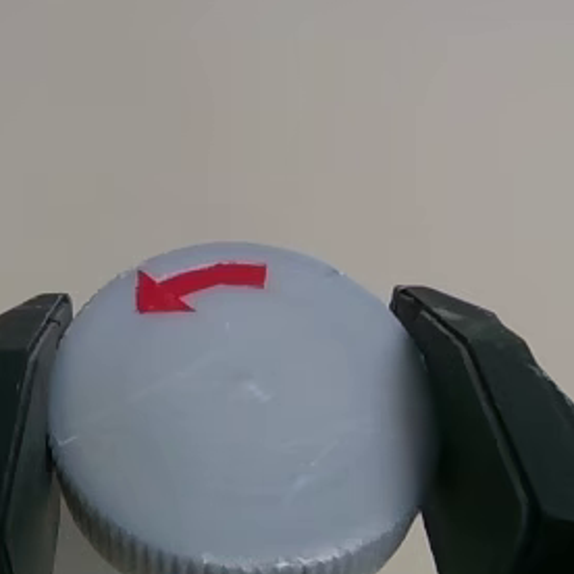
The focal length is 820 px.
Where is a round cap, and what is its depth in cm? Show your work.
Location: (244, 433)
Edge pixels: (50, 428), (431, 428)
Span in pixels = 431 - 50 = 381 px
Real span ≈ 4.7 cm
Depth = focal length * real span / span in pixels = 820 * 4.7 / 381 = 10.1 cm
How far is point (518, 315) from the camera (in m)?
0.205
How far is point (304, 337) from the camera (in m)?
0.107
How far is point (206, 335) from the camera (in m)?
0.107
